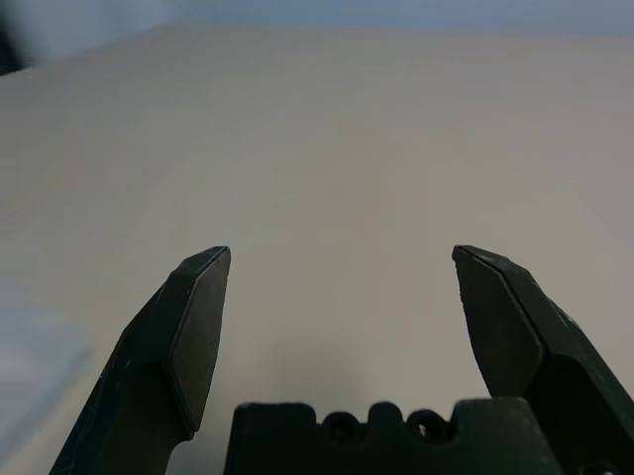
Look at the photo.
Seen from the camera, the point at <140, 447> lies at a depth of 7.3 centimeters.
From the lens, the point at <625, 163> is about 36.9 centimeters away.
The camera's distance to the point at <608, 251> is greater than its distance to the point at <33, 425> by 7.8 centimeters.
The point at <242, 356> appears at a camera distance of 22.8 centimeters.
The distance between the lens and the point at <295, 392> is 20.6 centimeters.
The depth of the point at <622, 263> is 26.9 centimeters.
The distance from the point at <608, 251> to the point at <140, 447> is 32.4 centimeters.
